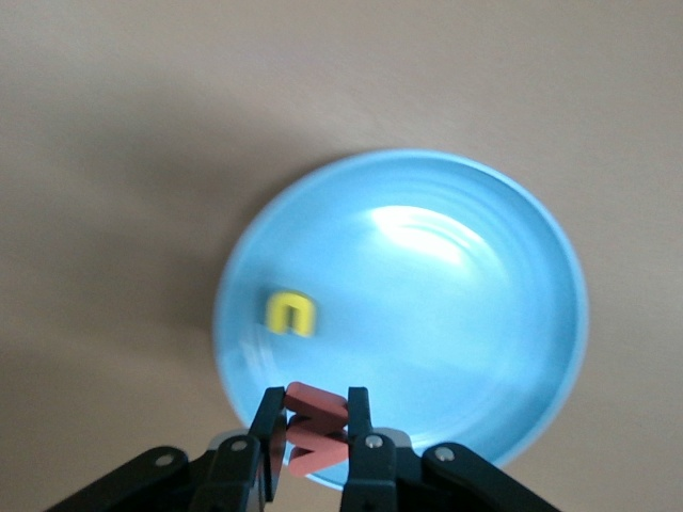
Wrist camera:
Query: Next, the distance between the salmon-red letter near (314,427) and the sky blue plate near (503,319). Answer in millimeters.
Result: 141 millimeters
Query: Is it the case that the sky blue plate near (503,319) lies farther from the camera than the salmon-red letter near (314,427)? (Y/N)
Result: Y
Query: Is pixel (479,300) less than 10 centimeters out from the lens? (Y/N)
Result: N
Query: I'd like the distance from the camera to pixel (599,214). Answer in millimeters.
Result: 235 millimeters
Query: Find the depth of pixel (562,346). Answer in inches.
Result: 9.0 inches
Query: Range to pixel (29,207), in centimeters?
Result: 21.7 centimeters
